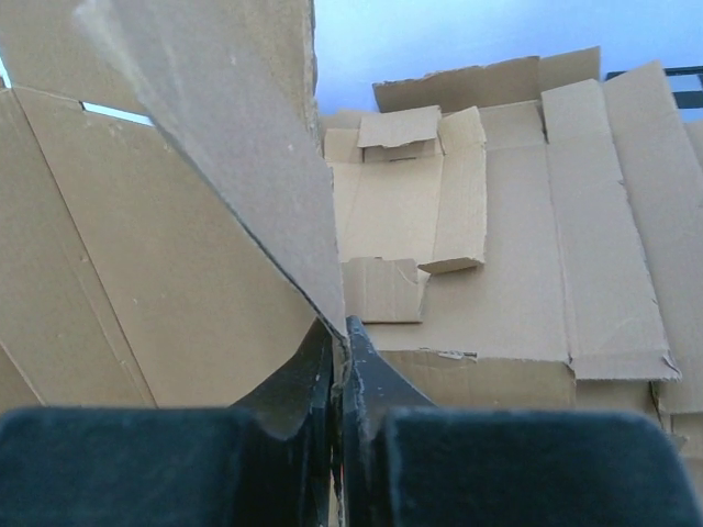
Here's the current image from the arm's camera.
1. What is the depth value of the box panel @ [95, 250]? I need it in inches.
Estimated at 10.0 inches.
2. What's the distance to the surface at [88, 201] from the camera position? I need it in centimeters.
The depth is 24.2 centimeters.
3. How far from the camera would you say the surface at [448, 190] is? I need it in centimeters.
I'd say 47.2 centimeters.
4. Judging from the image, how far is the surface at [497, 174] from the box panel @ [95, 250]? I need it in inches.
Just about 14.4 inches.
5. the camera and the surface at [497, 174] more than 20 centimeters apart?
yes
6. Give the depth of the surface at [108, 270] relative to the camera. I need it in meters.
About 0.260 meters.
